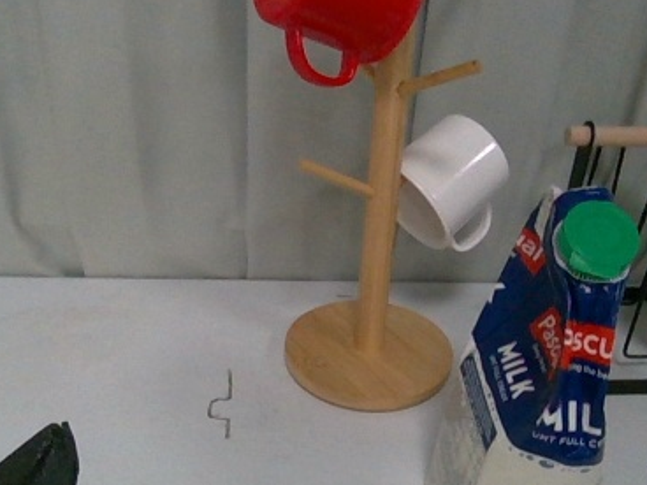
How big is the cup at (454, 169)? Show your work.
Actual span ~ 9.1 cm
Edge pixels: (427, 245), (472, 120)
Apparent span = sqrt((472 - 427)**2 + (245 - 120)**2) = 133 px
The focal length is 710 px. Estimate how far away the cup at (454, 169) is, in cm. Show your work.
Distance = focal length * actual span / apparent span = 710 * 9.1 / 133 = 48.6 cm
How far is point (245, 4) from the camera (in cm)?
47.5
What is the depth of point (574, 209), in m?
0.28
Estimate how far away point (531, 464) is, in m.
0.30
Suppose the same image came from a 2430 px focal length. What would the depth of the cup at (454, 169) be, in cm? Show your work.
Distance = focal length * actual span / apparent span = 2430 * 9.1 / 133 = 166.3 cm
